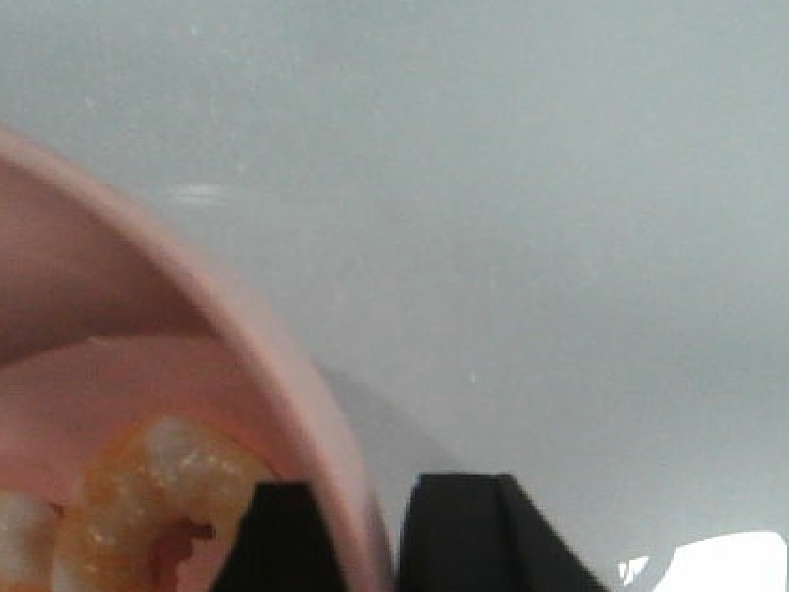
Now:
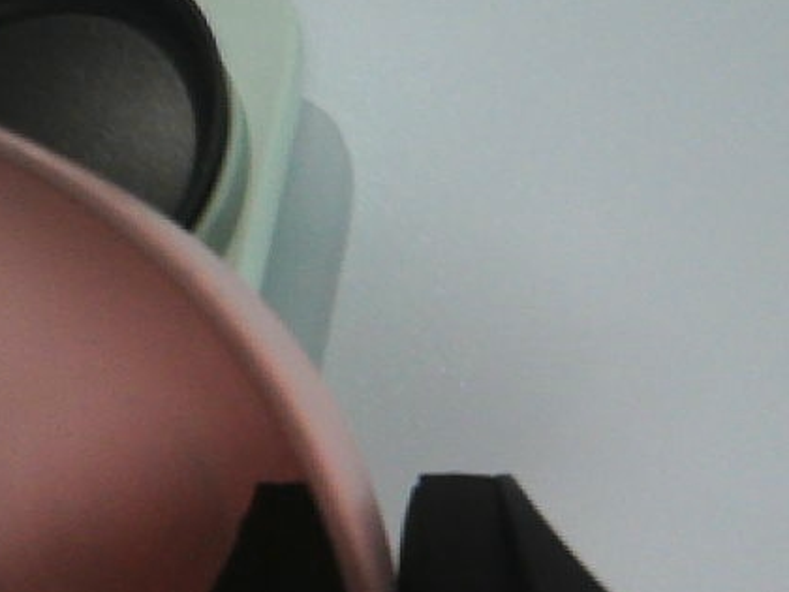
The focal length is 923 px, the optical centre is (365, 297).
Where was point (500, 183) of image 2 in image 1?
out of view
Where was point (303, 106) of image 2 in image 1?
out of view
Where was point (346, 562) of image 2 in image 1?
on the gripper
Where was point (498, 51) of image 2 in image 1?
out of view
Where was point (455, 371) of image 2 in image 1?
out of view
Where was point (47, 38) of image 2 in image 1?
out of view
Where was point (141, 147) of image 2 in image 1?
out of view
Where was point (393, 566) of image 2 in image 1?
on the gripper
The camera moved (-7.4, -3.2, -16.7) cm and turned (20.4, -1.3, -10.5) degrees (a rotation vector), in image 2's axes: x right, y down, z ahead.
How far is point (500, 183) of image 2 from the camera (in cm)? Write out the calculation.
In image 1: out of view, so can't triangulate
Depth by eye ≈ 36.8 cm
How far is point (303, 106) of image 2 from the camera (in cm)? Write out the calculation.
In image 1: out of view, so can't triangulate
Depth by eye ≈ 39.3 cm
